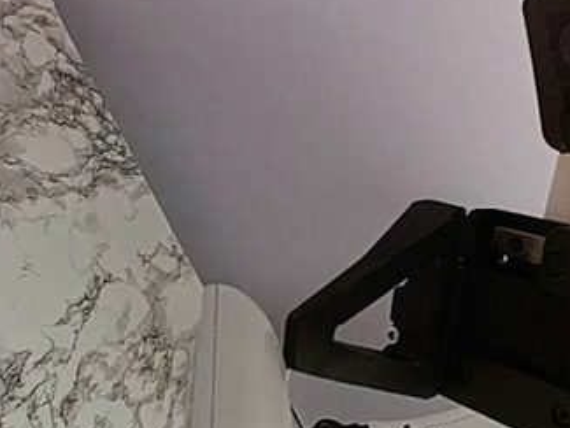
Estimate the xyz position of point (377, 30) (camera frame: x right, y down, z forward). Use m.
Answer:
(0.099, -0.197, 0.610)

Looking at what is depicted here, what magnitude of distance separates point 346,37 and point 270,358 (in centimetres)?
54.1

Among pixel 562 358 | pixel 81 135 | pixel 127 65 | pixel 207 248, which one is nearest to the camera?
pixel 562 358

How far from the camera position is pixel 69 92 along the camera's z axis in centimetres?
57.3

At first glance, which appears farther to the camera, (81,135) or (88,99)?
(88,99)

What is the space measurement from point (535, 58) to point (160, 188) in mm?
579

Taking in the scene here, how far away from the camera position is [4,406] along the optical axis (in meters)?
0.34

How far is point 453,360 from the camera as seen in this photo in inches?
7.59

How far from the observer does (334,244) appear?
0.68m

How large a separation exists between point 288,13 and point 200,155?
189 mm

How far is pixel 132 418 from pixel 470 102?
1.525ft

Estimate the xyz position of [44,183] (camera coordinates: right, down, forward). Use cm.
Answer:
(-20.4, -3.0, 47.8)

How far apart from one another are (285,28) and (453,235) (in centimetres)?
48.9

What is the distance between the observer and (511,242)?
19.1 centimetres

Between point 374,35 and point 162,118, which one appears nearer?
point 374,35

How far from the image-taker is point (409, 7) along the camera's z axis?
0.60 m

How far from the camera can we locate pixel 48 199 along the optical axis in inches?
18.69

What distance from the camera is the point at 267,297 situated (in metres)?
0.71

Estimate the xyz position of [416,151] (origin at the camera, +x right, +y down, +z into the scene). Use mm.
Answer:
(143, -70, 638)

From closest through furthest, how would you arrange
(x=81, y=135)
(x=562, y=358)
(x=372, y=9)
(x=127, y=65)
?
1. (x=562, y=358)
2. (x=81, y=135)
3. (x=372, y=9)
4. (x=127, y=65)

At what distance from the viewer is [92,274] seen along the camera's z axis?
1.612 ft

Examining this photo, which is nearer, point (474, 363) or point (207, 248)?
point (474, 363)

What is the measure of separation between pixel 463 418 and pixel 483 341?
0.34 metres
